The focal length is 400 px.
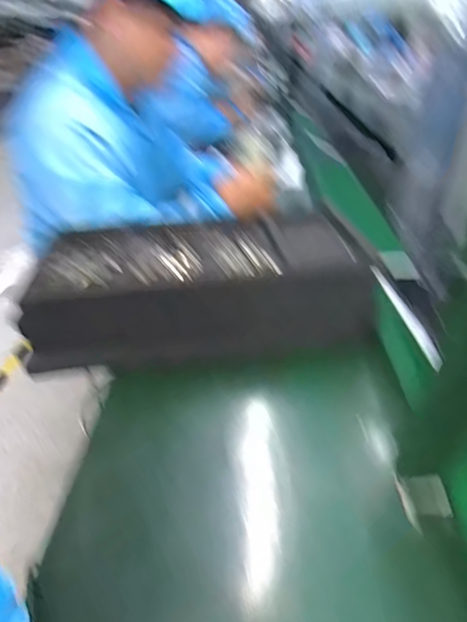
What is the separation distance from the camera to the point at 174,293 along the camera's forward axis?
0.57m

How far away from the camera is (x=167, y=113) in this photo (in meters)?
1.12

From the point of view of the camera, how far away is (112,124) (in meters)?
1.06

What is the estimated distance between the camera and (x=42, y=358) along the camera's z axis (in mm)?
541

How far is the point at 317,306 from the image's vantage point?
58.1 centimetres

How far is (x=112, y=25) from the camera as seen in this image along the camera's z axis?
30.43 inches

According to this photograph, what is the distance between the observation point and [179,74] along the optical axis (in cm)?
104.0

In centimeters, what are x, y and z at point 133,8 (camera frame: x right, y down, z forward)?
(-19.1, -57.5, 76.9)

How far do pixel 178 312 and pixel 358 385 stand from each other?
11.10 inches

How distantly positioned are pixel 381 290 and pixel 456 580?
0.42m

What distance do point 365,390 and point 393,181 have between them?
1660mm

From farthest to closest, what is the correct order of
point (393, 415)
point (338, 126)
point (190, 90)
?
point (338, 126) > point (190, 90) > point (393, 415)

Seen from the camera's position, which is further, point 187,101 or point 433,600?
point 187,101

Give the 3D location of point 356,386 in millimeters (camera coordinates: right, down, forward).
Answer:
(179, 110, 583)

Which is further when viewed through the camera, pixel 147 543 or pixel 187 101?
pixel 187 101

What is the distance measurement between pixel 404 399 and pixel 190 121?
1084mm

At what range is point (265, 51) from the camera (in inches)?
78.88

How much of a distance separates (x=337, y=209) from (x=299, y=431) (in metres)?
1.16

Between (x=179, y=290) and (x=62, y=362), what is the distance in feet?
0.62

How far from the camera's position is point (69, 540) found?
361mm

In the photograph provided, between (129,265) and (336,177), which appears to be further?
(336,177)

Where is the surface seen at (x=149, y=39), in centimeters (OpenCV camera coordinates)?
(-18.2, -58.9, 87.8)

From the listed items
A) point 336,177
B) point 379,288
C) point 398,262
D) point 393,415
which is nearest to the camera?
point 393,415
